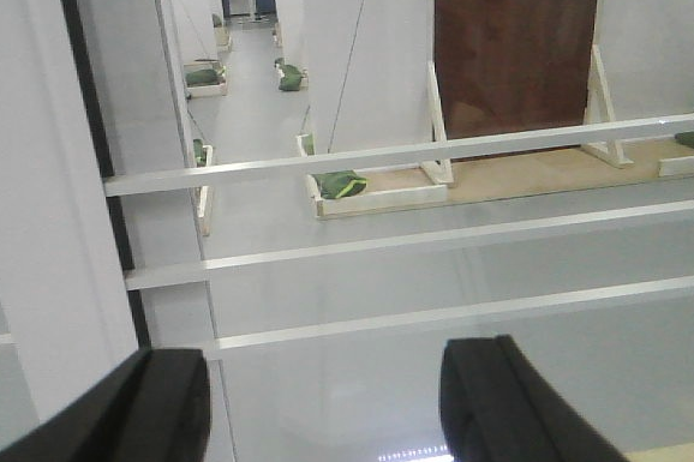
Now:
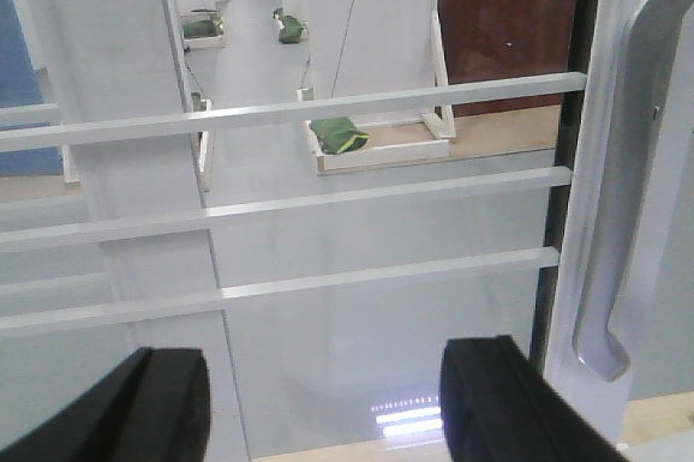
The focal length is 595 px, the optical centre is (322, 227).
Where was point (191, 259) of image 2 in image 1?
[189, 311]
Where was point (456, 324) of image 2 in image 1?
hidden
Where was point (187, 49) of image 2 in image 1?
[190, 97]
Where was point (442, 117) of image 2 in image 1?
[440, 163]
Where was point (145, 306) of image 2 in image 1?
hidden
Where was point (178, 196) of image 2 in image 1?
[177, 248]
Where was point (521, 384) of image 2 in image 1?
on the gripper
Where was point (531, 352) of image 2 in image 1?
hidden
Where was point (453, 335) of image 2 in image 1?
hidden
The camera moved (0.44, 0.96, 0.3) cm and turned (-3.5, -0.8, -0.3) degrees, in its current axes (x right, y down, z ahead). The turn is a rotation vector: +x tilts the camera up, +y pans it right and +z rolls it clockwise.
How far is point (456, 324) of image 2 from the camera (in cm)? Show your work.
Match in image 1: hidden, so can't triangulate
Estimated depth ≈ 48.1 cm
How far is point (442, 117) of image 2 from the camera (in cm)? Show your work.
Match in image 1: (440, 163)
Lens distortion: small
Corrected for the turn = (440, 163) rotated by (3.5, 0.8, 0.3) degrees = (450, 126)
Disparity in y = 126 − 117 = 9 px, too small to triangulate
Estimated depth ≈ 39.0 cm
